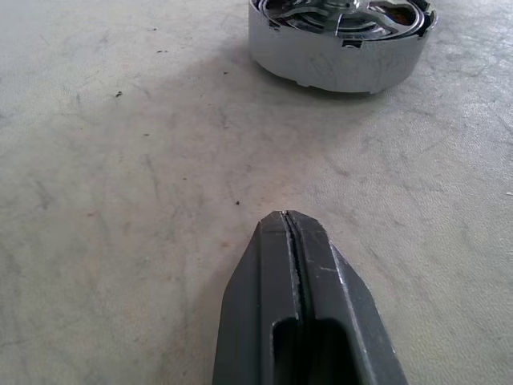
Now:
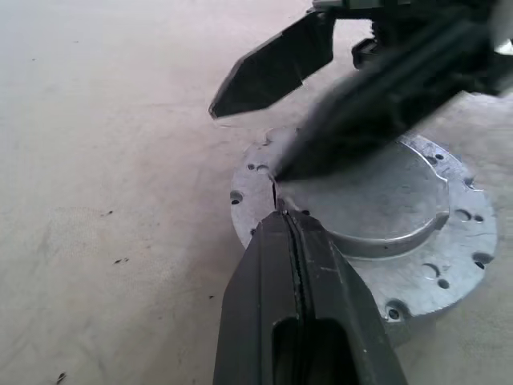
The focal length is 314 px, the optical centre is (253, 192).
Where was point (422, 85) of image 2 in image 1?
out of view
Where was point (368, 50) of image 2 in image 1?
out of view
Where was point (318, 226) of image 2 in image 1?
on the gripper
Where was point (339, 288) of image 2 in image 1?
on the gripper
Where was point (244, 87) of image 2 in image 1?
out of view
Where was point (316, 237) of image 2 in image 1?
on the gripper
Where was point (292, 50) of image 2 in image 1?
out of view
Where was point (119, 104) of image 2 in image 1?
out of view
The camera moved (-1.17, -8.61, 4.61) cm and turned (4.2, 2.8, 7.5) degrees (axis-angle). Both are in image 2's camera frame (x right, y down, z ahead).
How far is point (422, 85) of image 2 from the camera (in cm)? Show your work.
Same point in image 1: out of view, so can't triangulate
Depth by eye ≈ 9.9 cm
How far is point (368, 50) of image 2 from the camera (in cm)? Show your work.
Same point in image 1: out of view, so can't triangulate
Depth by eye ≈ 14.2 cm
